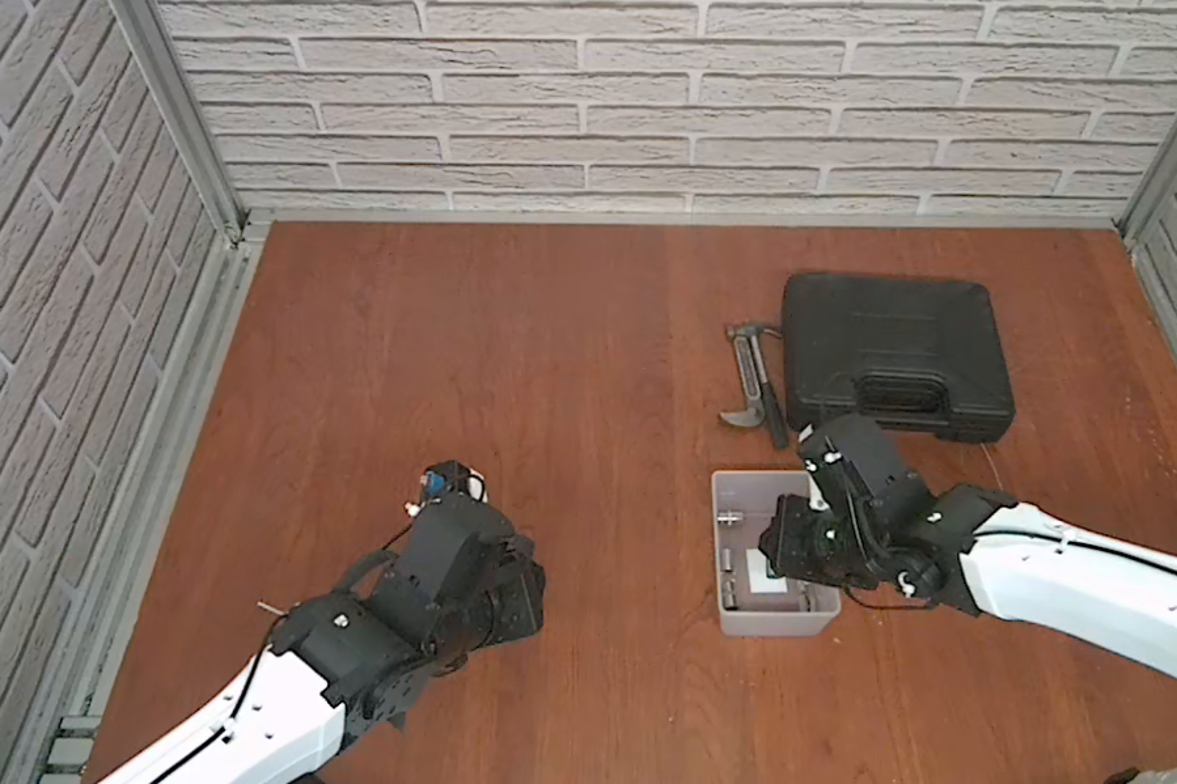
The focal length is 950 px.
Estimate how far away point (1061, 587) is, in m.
0.559
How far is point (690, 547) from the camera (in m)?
0.950
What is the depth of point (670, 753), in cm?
82.9
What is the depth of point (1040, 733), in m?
0.842
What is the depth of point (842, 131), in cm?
116.9
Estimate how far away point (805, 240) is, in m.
1.219
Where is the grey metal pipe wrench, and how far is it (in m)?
(763, 410), 1.038 m
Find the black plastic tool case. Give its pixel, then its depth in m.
(863, 352), 1.038 m
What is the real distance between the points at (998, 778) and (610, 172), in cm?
78.5
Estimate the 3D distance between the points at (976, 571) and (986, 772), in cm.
32.9
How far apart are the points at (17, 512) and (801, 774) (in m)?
0.731
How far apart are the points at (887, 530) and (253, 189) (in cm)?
93.4
